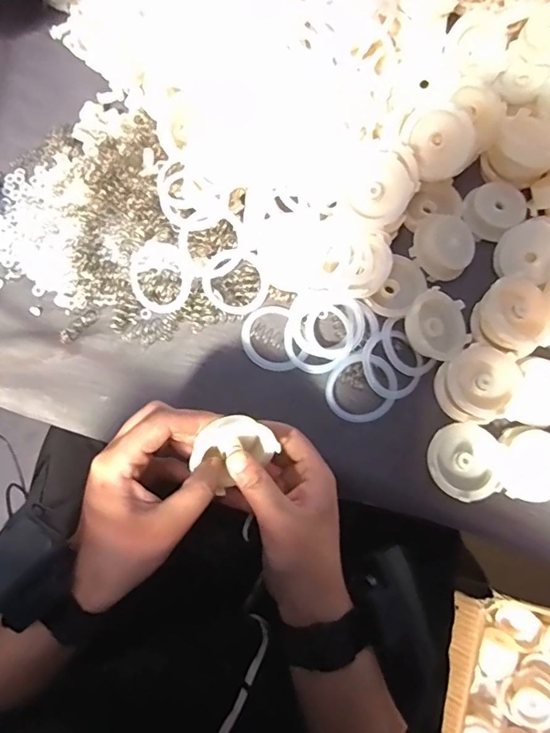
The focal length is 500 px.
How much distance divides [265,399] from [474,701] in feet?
1.988

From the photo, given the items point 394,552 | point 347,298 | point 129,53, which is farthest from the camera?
point 129,53

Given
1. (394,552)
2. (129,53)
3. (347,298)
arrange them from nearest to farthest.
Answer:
1. (394,552)
2. (347,298)
3. (129,53)

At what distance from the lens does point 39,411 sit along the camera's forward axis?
1.248 ft

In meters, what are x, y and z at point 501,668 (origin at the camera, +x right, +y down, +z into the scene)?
(0.324, 0.432, 0.711)

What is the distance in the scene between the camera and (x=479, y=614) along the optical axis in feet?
2.049

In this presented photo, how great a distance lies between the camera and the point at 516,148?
0.388 meters

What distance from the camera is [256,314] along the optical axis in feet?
1.297

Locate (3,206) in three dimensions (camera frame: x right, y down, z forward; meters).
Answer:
(-0.232, -0.137, 0.425)

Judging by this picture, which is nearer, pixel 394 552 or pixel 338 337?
pixel 394 552

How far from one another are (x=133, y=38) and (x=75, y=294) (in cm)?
22.4

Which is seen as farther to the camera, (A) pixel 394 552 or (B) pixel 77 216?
(B) pixel 77 216

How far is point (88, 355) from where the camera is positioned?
39.4cm

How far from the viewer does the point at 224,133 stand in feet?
1.354

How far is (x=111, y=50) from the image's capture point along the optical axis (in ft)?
1.394

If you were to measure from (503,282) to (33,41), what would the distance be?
0.495 m

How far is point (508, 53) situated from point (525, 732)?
82.4 cm

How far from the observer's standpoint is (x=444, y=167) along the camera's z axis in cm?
39.6

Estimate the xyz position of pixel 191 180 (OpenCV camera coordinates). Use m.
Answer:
(-0.068, -0.151, 0.404)

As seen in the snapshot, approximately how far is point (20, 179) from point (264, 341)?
26.3 cm

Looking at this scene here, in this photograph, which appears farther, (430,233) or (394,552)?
(430,233)

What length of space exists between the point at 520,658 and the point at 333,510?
596 millimetres

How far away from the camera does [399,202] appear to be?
378 millimetres
